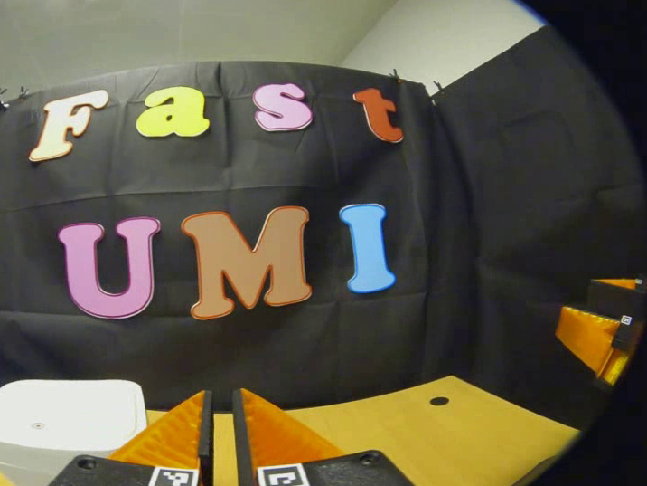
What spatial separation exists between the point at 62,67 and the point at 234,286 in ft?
7.36

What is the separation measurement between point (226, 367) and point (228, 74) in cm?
104.7

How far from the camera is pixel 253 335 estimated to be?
2.297 feet

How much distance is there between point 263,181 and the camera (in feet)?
2.43

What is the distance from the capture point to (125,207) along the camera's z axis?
60.2 cm

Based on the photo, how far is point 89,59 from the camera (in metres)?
1.10

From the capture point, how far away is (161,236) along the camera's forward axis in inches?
24.73

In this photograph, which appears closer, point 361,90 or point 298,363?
point 298,363

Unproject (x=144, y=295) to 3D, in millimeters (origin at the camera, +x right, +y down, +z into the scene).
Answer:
(-441, 153, 600)

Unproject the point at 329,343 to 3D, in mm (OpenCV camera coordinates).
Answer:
(32, 314, 762)

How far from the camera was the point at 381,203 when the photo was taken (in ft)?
2.75

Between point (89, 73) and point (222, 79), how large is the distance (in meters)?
1.63

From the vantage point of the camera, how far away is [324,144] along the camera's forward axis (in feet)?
2.66

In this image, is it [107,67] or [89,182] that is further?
[107,67]

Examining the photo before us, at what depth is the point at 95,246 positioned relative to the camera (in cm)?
56.4

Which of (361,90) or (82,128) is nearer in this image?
(82,128)

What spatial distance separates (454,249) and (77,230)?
1.11m

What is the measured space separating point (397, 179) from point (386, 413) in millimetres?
748

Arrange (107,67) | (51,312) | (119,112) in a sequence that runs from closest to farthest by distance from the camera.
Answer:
(51,312) → (119,112) → (107,67)

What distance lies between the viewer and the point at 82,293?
537 millimetres

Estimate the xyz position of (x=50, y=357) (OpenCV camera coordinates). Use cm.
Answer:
(-73.6, 38.4, 46.4)

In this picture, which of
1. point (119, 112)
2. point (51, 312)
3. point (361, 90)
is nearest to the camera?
point (51, 312)

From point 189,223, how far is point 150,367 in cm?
45.9
